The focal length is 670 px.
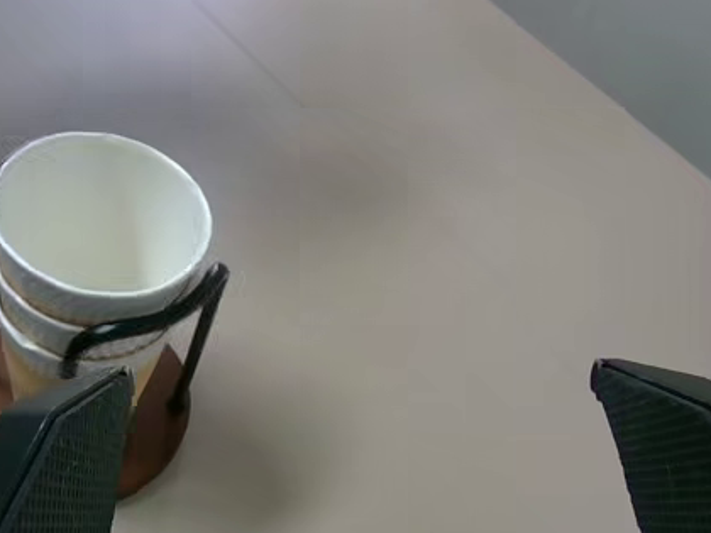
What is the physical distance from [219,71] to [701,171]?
50.4 cm

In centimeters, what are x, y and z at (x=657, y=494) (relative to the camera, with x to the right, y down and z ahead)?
(4.0, 3.1, 9.1)

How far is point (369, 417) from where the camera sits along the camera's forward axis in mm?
373

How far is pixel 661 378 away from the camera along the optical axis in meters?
0.093

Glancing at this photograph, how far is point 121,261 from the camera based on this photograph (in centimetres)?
24.9

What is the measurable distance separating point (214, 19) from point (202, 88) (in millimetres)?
103

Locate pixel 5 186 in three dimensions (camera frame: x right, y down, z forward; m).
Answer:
(-0.113, -0.026, 0.207)

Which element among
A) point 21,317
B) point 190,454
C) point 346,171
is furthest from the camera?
point 346,171

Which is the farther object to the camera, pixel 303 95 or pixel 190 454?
pixel 303 95

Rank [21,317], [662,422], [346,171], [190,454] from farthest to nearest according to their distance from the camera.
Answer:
[346,171], [190,454], [21,317], [662,422]

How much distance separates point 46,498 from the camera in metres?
0.067

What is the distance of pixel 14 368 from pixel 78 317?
6.1 centimetres

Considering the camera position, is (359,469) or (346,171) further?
(346,171)

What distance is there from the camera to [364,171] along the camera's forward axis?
0.517m

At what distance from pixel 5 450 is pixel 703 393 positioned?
8.2 centimetres

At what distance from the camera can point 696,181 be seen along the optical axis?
75.3cm

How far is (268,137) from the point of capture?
0.497 m

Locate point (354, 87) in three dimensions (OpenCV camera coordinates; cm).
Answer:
(-0.2, -15.5, 58.7)

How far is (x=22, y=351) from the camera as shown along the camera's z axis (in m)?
0.224

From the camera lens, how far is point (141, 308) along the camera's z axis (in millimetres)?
213

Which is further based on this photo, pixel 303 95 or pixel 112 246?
pixel 303 95

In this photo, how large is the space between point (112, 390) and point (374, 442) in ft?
0.939
